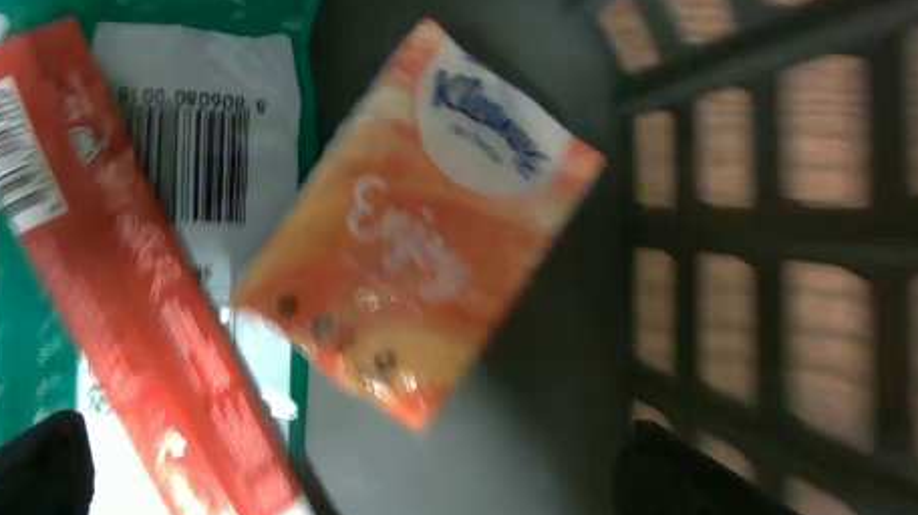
> Alignment to the red stick packet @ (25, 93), two components please: lateral and vertical.
Move the gripper 7.4 cm to the left and 3.5 cm up.
> In gripper-forward terms, how far away is the red stick packet from the tips?
Roughly 7.1 cm ahead of the tips.
